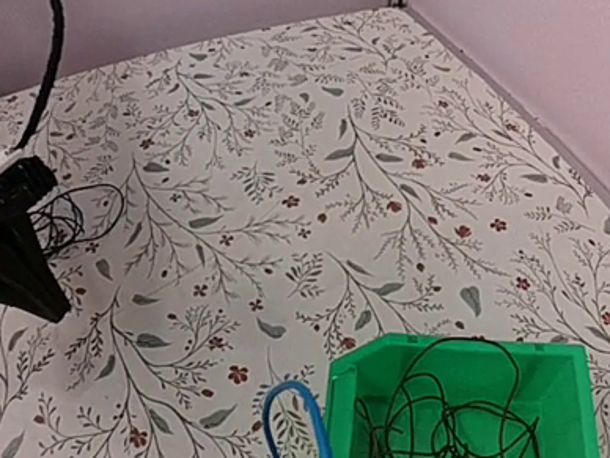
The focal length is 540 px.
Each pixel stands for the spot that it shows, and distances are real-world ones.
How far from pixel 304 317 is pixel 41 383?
238 mm

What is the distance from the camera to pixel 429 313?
1.475 feet

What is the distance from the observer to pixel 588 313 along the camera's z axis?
0.437 meters

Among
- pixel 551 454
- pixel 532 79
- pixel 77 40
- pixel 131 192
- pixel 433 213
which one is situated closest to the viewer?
pixel 551 454

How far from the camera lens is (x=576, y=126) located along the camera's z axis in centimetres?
59.4

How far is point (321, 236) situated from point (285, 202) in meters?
0.060

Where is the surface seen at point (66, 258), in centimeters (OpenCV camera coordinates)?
(-24.2, 3.1, 50.8)

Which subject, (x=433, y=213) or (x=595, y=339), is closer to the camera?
(x=595, y=339)

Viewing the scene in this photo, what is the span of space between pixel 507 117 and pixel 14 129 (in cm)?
66.5

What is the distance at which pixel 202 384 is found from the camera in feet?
1.356

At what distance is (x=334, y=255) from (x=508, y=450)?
0.235 meters

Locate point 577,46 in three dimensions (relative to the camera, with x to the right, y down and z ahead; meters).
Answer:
(0.318, -0.214, 0.547)

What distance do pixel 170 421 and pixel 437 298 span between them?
24.9 centimetres

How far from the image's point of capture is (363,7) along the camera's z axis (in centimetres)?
91.7

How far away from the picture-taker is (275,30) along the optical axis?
0.812m

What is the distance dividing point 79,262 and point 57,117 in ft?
0.921

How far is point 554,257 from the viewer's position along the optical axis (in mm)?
484

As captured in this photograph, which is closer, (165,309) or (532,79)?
(165,309)

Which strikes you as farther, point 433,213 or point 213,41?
point 213,41

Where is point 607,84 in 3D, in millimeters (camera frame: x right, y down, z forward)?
(339, -163, 521)

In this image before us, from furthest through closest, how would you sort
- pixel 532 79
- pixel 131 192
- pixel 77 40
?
pixel 77 40 > pixel 532 79 > pixel 131 192

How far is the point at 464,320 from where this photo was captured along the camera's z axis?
0.443 m

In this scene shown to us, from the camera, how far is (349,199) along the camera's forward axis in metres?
0.547
